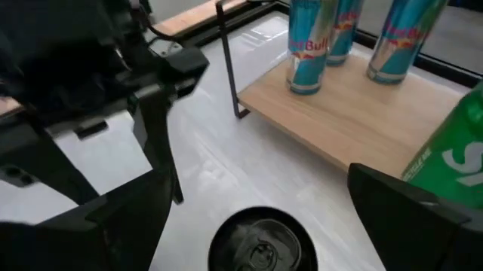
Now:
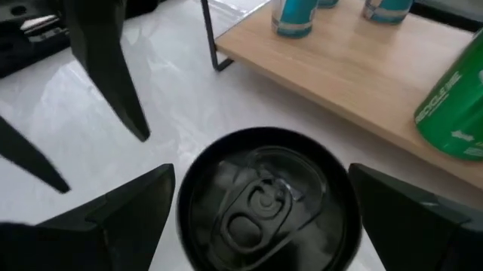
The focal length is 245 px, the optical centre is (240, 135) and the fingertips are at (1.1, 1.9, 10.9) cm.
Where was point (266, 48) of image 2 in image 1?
[280, 104]
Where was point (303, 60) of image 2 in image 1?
[311, 116]
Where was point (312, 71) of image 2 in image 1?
[318, 127]
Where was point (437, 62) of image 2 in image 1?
[429, 123]
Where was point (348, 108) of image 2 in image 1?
[347, 163]
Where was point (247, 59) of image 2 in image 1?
[262, 113]
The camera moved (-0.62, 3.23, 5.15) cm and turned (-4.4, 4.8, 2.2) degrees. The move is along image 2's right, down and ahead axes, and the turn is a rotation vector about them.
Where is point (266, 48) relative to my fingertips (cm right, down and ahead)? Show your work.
Same point in image 1: (280, 104)
Lens distortion: small
Without the rotation = (280, 104) rotated by (4.4, -4.8, -2.2) degrees = (258, 84)
Shift in y = 84 − 48 = 36 px
Pixels from centre = 84 − 135 = -51 px
Depth = (focal length × move down − pixels from centre × move ahead) ÷ shift = (245 × 3.23 − (-51) × 5.15) ÷ 36 = (791.35 − (-262.65)) ÷ 36 = 1054 ÷ 36 = 29.3 cm
Right of the camera = (x − centre x) × depth ÷ focal length = (266 − 240) × 29.3 ÷ 245 = 3.1 cm
Down from the camera = (y − centre y) × depth ÷ focal length = (48 − 135) × 29.3 ÷ 245 = -10.4 cm
Offset = (right, down, depth) − fingertips = (3.1, -10.4, 29.3) − (1.1, 1.9, 10.9) = (2.0, -12.3, 18.4) cm
Between the fingers? no
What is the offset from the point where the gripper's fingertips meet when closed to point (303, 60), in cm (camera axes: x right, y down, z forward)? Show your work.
Same point in image 1: (311, 116)
Lens distortion: small
Without the rotation = (311, 116) rotated by (4.4, -4.8, -2.2) degrees = (289, 95)
Shift in y = 95 − 60 = 35 px
Pixels from centre = 95 − 135 = -40 px
Depth = (focal length × move down − pixels from centre × move ahead) ÷ shift = (245 × 3.23 − (-40) × 5.15) ÷ 35 = (791.35 − (-206)) ÷ 35 = 997.35 ÷ 35 = 28.5 cm
Right of the camera = (x − centre x) × depth ÷ focal length = (303 − 240) × 28.5 ÷ 245 = 7.3 cm
Down from the camera = (y − centre y) × depth ÷ focal length = (60 − 135) × 28.5 ÷ 245 = -8.7 cm
Offset = (right, down, depth) − fingertips = (7.3, -8.7, 28.5) − (1.1, 1.9, 10.9) = (6.2, -10.6, 17.6) cm
Between the fingers? no
